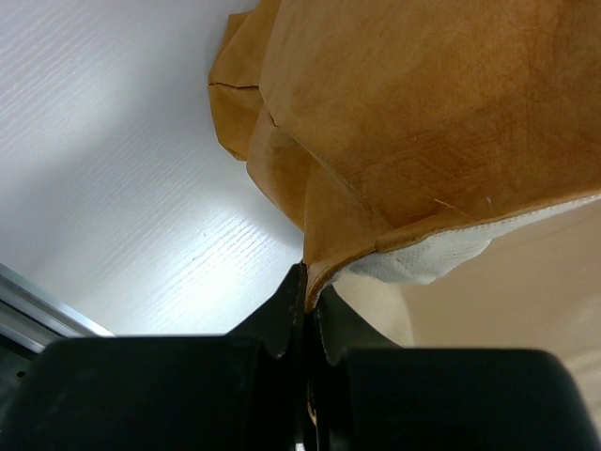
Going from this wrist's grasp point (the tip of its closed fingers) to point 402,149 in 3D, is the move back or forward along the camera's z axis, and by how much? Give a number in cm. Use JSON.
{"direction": "back", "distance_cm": 3.9}

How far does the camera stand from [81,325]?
1.033 ft

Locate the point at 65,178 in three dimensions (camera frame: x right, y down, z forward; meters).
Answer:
(-0.176, -0.034, 0.266)

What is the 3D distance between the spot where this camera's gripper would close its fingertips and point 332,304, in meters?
0.048

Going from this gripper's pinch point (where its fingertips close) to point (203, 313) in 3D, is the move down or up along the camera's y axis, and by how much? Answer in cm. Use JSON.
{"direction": "down", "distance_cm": 6.5}

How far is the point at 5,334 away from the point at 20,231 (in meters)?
0.092

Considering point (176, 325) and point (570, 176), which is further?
point (176, 325)

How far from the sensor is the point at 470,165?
0.330 feet

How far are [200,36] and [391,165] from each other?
21.4 cm

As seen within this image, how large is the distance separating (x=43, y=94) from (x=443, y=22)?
257 mm

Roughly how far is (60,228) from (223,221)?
0.124m

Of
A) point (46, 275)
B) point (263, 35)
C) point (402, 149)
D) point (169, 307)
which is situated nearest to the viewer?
point (402, 149)

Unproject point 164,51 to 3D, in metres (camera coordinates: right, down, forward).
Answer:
(-0.099, -0.123, 0.256)

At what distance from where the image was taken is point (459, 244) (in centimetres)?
9.9

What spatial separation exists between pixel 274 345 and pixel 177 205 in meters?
0.253

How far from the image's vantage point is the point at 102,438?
2.9 centimetres

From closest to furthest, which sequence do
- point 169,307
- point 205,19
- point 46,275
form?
point 205,19 → point 46,275 → point 169,307

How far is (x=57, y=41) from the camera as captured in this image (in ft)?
0.767

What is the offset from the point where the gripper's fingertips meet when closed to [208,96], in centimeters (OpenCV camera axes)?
(-7.2, -11.5, 12.2)

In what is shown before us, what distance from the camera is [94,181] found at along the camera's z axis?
273 millimetres

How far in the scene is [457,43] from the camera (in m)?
0.100

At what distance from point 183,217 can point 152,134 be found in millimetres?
71

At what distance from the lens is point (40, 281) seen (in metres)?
0.288

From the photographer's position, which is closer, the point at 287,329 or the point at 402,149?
the point at 287,329

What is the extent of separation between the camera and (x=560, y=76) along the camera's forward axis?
89 mm

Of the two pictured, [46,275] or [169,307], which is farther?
[169,307]

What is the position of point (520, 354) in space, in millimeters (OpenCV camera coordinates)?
(20, 12, 34)
